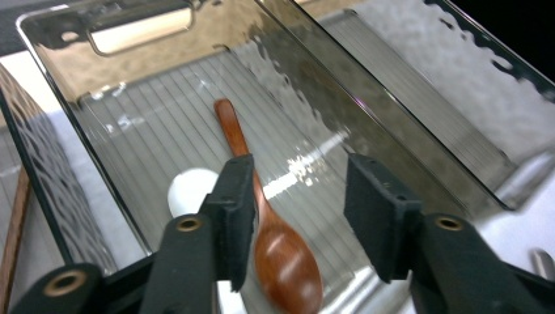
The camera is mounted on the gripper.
| depth of the white spoon @ (189, 190) | 7.8 inches |
| the point at (346, 292) depth | 8.0 inches |
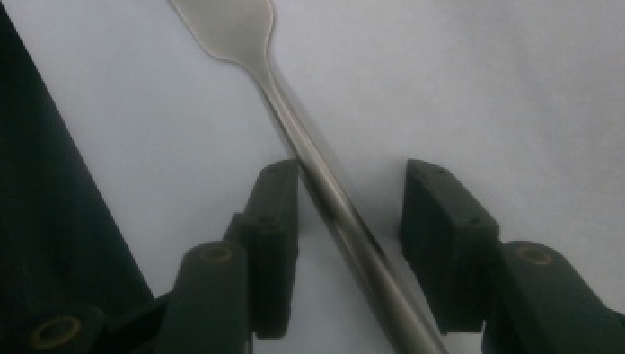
| depth of the point at (564, 42) | 4.1 inches |
| the point at (521, 36) depth | 4.1 inches |
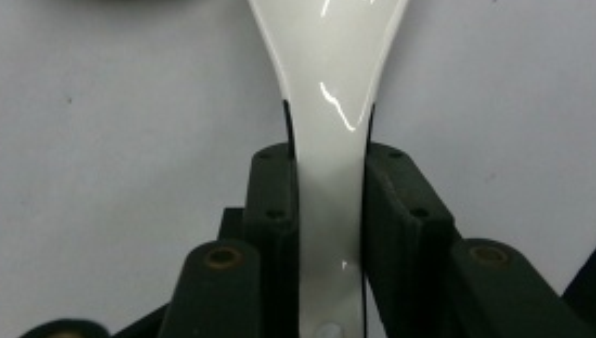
| depth of the white spoon @ (332, 53) | 3.4 inches |
| the point at (57, 280) depth | 4.8 inches |
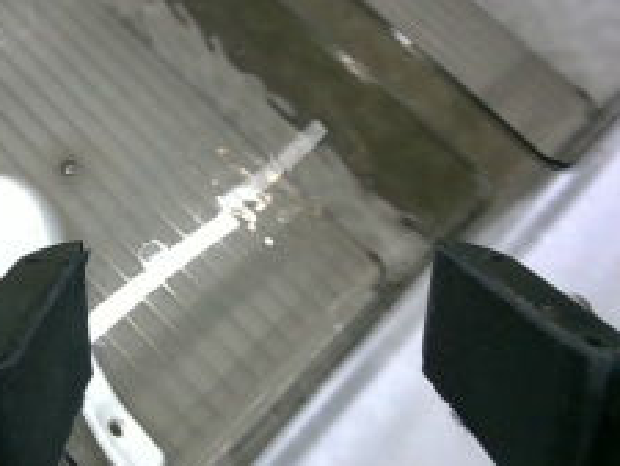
| depth of the point at (486, 15) | 14.4 inches |
| the point at (84, 340) depth | 3.7 inches |
